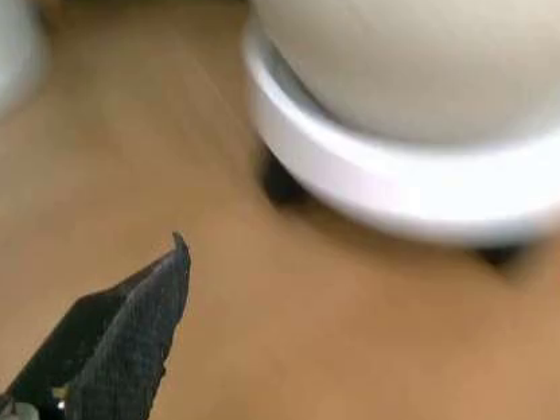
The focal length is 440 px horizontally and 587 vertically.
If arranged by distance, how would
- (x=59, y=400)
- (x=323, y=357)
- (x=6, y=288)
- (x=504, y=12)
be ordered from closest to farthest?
(x=59, y=400)
(x=504, y=12)
(x=323, y=357)
(x=6, y=288)

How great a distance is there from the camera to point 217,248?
1.539ft

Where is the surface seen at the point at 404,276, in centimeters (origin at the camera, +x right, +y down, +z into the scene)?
(12.4, 4.9, 41.4)

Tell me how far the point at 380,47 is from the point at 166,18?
0.656 metres

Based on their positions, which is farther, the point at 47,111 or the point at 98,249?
the point at 47,111

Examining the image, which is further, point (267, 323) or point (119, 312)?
point (267, 323)

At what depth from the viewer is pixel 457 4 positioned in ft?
0.895

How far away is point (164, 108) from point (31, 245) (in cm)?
23.7

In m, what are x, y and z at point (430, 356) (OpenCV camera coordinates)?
(0.130, 0.095, 0.356)

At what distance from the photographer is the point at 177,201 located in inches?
20.72

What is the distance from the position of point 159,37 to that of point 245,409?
618mm

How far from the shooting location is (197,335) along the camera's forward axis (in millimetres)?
400

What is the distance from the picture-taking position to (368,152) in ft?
1.182

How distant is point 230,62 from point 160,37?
0.547 feet

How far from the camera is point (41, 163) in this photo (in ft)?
1.976

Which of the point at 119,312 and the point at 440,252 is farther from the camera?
the point at 440,252

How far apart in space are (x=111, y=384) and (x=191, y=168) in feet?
1.596

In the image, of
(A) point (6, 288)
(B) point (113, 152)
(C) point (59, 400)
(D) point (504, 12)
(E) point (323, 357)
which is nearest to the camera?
(C) point (59, 400)

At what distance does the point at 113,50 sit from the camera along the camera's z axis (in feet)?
2.640

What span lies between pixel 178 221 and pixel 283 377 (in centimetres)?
20.7

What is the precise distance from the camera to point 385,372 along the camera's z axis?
35.2 cm

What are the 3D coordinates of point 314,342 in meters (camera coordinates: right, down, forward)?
(0.031, 0.089, 0.380)

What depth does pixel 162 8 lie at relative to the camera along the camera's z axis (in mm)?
905
